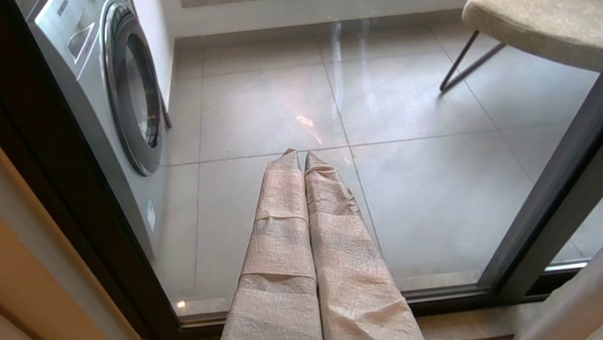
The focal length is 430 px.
Please compare point (204, 48) and point (204, 294) and say which is nearer to the camera. Tell me briefly.
Closer: point (204, 294)

camera to point (30, 161) distance pls
No need to be exact. Tell me briefly.
0.6 m from the camera.

Which is further off, point (191, 113) or point (172, 209)? Tell me briefly.
Point (191, 113) sits farther back.

Camera distance of point (139, 189)? No need to be exact. Tell me briefly.
The camera is 1.1 m from point (139, 189).

How far is point (153, 325) from where the picture was taken? No need to be exact. Tell me briefly.
Maybe 1.0 m.

distance from point (153, 325) to point (191, 113)? No need to be exact. Tell me briefly.
roughly 1.0 m

